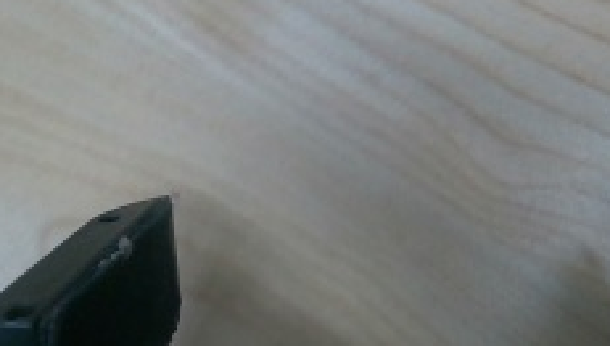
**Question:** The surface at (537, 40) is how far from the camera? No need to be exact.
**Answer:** 117 millimetres.

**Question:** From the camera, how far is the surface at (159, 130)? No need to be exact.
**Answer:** 117 millimetres.

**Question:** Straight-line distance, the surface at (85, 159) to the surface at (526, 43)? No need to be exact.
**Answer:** 92 millimetres.

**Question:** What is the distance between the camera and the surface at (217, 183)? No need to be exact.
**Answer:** 112 millimetres.

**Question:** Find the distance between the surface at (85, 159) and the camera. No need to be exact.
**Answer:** 116 millimetres.

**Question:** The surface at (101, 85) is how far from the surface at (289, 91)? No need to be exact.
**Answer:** 38 millimetres.

